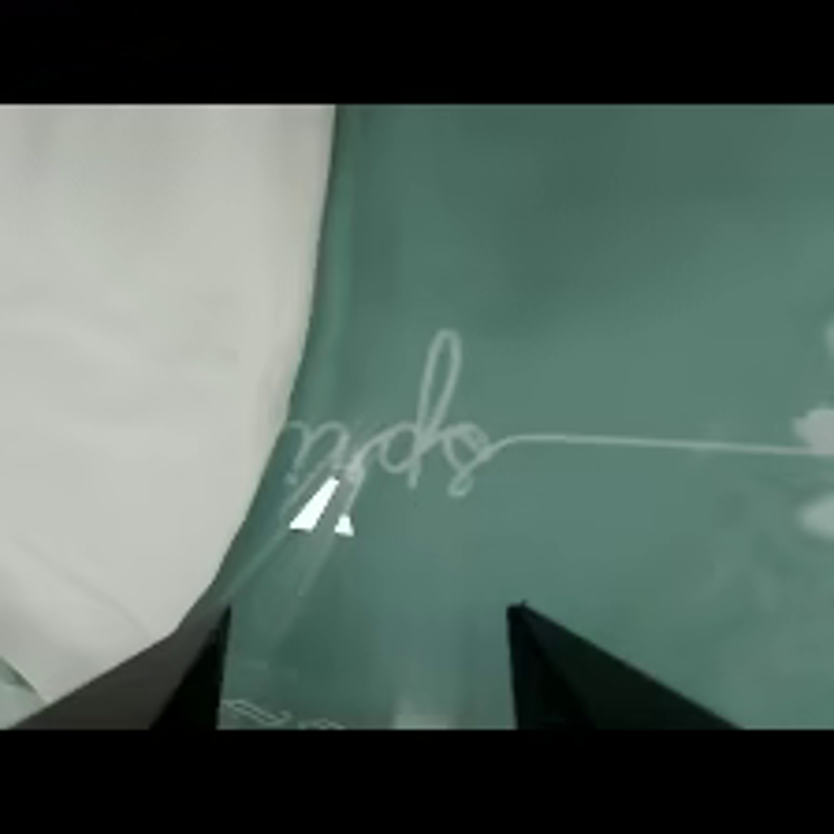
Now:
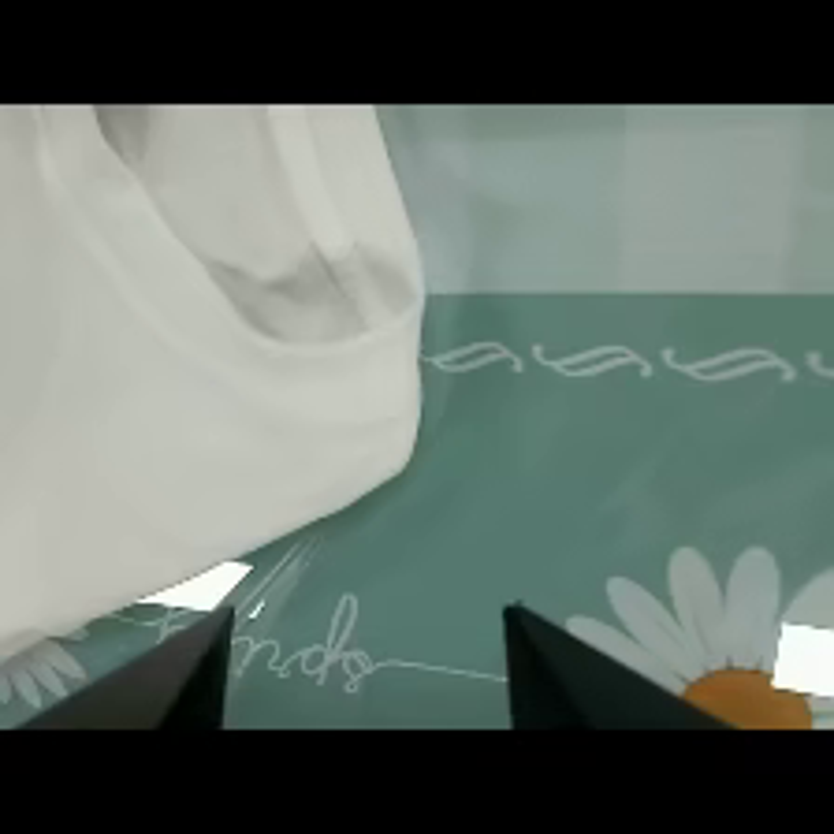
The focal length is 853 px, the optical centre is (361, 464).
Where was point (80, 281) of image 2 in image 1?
out of view
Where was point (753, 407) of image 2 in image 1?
out of view
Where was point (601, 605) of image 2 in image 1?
out of view
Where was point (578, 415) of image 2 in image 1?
out of view
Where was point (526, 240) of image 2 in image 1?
out of view
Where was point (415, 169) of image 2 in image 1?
out of view
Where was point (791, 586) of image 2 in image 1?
out of view
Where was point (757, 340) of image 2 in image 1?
out of view
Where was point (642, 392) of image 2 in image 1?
out of view
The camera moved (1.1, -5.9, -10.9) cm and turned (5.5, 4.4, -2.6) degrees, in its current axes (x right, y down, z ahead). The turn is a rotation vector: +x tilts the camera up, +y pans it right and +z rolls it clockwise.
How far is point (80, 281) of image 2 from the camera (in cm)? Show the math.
In image 1: out of view, so can't triangulate
Depth: about 29.8 cm
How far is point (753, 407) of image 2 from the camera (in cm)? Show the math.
In image 1: out of view, so can't triangulate
Depth: about 23.5 cm
